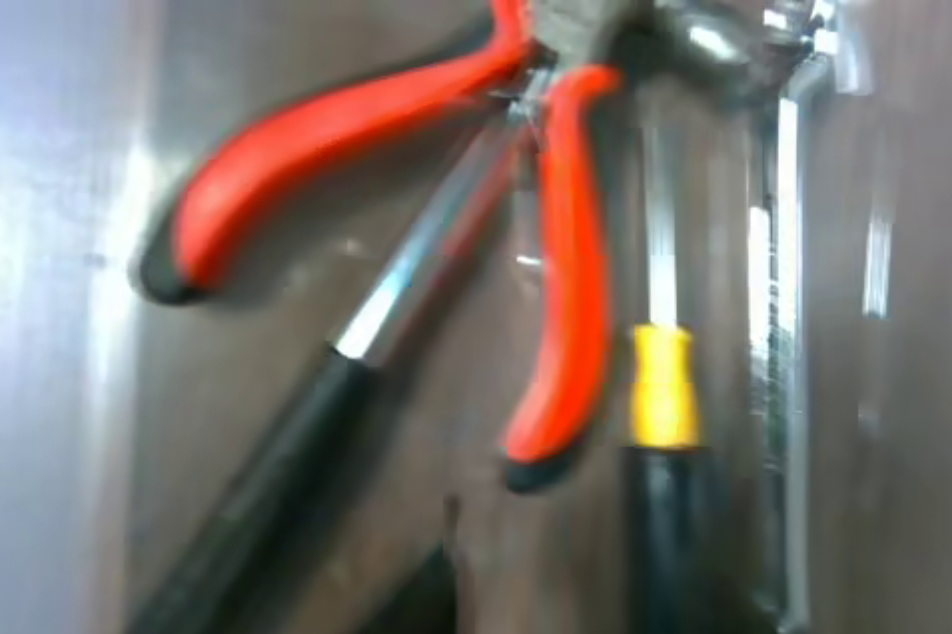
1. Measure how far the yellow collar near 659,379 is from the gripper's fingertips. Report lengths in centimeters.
roughly 5.8 centimetres
